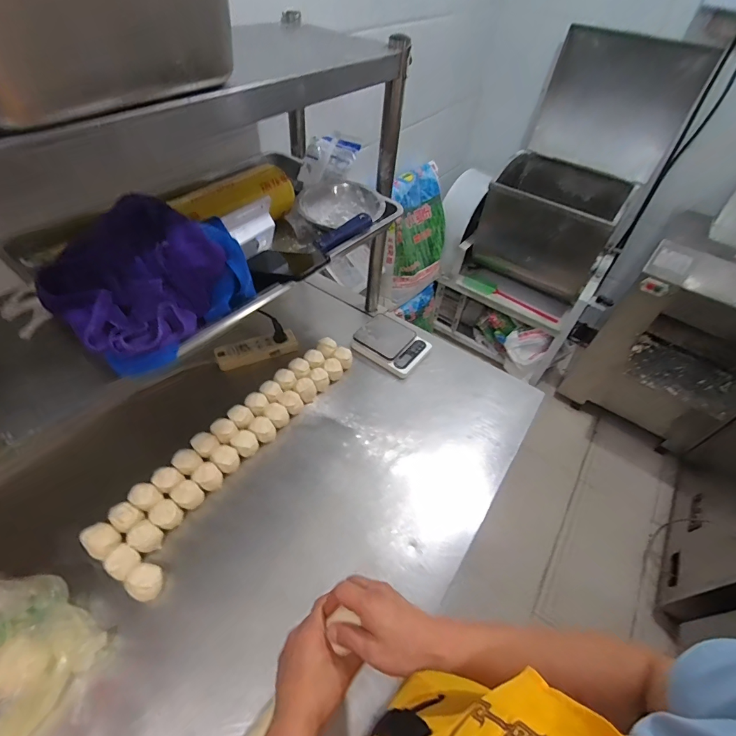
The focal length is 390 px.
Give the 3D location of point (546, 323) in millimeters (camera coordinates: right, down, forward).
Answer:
(772, -194, 1681)

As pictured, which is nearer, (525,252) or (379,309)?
(379,309)

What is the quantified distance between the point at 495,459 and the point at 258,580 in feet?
1.628

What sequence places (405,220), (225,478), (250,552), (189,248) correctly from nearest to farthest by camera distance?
(189,248) < (250,552) < (225,478) < (405,220)

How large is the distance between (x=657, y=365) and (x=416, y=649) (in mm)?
1483

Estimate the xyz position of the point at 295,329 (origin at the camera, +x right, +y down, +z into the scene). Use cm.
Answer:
(-22.6, -12.1, 121.6)

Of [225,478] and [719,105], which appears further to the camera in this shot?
[719,105]

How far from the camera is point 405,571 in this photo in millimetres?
651

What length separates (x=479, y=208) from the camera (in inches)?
65.53

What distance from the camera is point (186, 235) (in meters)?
0.511

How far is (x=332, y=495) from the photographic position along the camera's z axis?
71.5 cm

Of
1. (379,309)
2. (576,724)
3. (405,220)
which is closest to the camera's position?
(576,724)

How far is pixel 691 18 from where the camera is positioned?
1510mm

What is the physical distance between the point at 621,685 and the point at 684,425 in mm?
1431

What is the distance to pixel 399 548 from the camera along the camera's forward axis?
67.6 cm

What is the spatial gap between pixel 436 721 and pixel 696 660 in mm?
250

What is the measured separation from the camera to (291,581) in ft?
2.074

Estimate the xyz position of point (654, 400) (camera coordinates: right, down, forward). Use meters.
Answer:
(1.065, 0.122, 1.447)

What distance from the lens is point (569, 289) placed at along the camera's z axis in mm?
1618

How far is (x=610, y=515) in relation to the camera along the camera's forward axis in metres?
1.528

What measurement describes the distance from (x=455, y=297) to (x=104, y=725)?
5.842 ft

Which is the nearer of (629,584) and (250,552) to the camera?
(250,552)

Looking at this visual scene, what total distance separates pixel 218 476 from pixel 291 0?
6.544 feet
